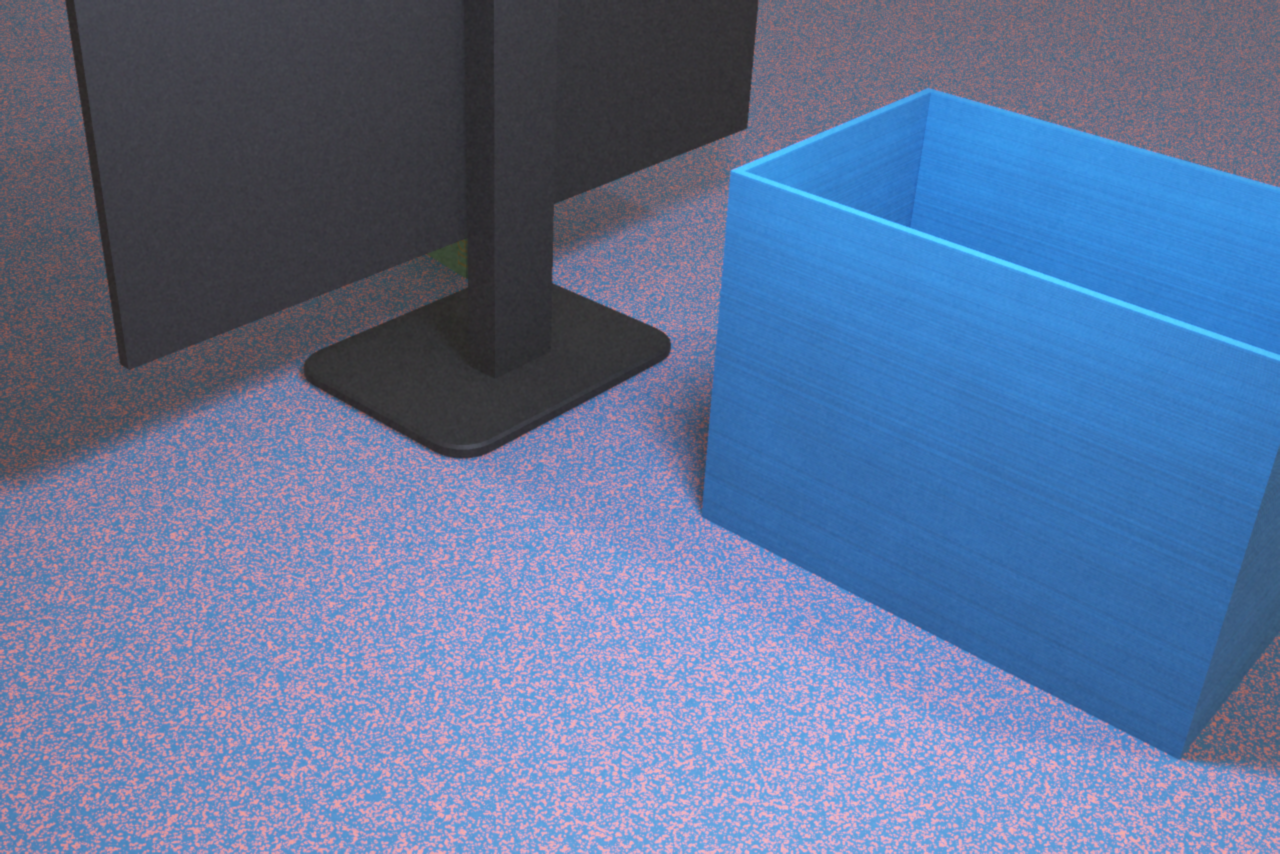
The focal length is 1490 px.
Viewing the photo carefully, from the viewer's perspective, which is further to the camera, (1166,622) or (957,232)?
(957,232)

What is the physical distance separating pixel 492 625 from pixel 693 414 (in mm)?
257

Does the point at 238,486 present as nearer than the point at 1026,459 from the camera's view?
No

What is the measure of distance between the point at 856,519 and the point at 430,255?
1.656 feet

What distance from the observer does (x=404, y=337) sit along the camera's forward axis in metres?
1.050

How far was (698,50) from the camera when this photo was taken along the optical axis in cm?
108.9

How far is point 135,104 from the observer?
747mm

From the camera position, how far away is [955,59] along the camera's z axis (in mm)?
1709

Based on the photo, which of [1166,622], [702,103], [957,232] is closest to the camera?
[1166,622]

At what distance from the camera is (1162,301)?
0.861 m

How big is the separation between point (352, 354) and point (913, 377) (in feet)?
1.418

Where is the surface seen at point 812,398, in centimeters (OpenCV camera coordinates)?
(9.3, -1.5, 80.3)

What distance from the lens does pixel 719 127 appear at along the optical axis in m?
1.145

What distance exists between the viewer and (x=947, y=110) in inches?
35.68

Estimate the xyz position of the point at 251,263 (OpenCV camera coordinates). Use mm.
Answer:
(-219, -92, 842)

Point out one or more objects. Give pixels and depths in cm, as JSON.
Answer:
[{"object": "monitor", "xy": [390, 170], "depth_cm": 89.8}]

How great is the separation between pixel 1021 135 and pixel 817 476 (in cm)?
24.4

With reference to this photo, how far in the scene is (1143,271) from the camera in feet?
2.828
